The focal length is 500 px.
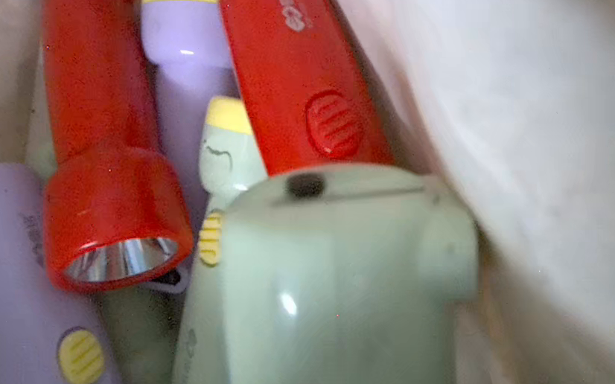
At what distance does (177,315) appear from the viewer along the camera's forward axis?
20.0 cm

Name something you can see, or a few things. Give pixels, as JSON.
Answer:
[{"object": "mint flashlight", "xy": [345, 312]}]

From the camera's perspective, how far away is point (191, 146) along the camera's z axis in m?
0.18

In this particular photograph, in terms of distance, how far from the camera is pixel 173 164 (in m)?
0.18

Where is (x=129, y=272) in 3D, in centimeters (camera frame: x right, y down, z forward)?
(-5.6, 2.3, 16.8)

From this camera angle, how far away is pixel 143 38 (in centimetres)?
18.7

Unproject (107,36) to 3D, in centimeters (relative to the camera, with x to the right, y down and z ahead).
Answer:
(-7.2, -5.4, 18.4)

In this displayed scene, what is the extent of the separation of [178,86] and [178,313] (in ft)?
0.26

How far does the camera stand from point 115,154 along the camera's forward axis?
166 mm

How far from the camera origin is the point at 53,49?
0.603ft

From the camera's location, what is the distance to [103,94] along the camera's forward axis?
17.6 cm

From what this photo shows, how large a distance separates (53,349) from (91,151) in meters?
0.06

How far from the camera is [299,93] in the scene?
143 mm

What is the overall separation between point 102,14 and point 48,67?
2.6 centimetres

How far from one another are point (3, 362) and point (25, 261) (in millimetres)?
28
